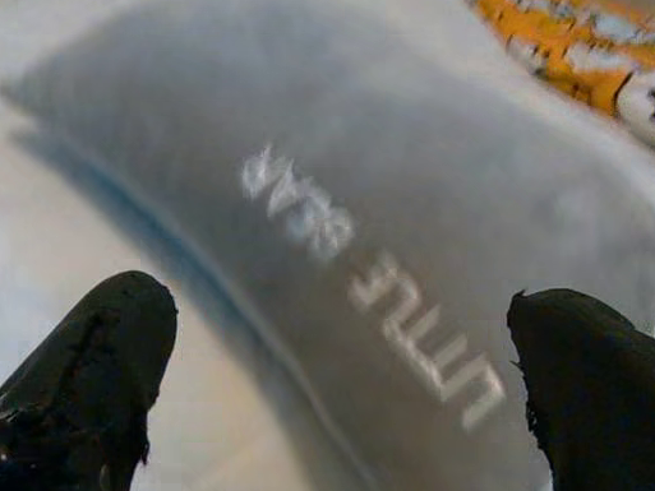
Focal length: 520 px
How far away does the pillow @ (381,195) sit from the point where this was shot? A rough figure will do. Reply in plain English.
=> Measured from the camera, the pillow @ (381,195) is 0.24 meters away.
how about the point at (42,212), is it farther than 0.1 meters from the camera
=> Yes
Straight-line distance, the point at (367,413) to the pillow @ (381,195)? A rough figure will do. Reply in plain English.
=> The actual distance between the point at (367,413) and the pillow @ (381,195) is close to 0.10 meters.
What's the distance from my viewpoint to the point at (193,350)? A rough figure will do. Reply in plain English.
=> The z-distance from the camera to the point at (193,350) is 0.29 meters.
